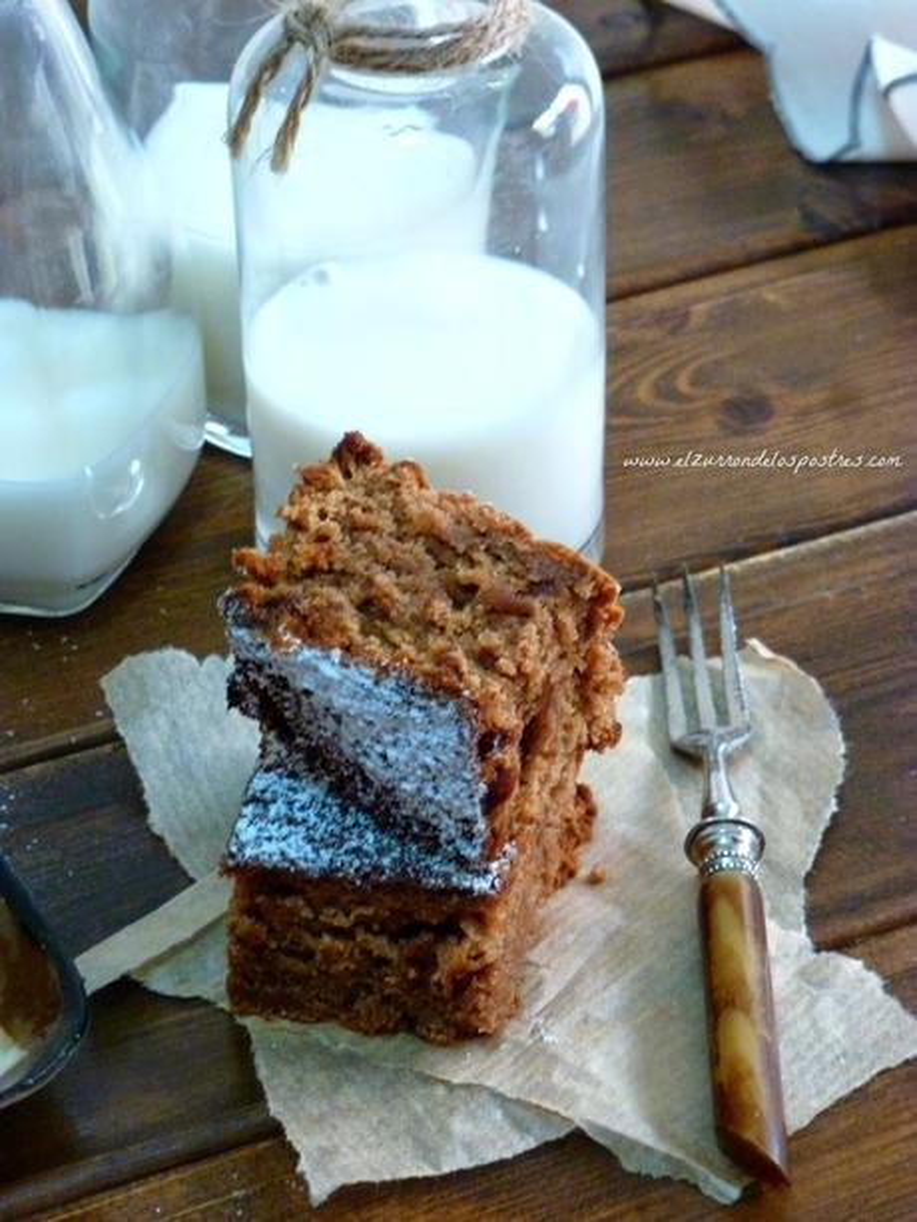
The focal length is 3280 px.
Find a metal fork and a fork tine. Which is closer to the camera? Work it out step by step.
Metal fork: at (730, 898), depth ≈ 65.8 cm
Fork tine: at (698, 656), depth ≈ 73.5 cm
Comparison: 65.8 < 73.5
Closer to the camera: metal fork
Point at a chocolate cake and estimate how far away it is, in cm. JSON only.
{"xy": [407, 750], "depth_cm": 62.7}
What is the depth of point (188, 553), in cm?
79.0
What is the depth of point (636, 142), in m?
0.93
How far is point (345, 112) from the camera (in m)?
0.75
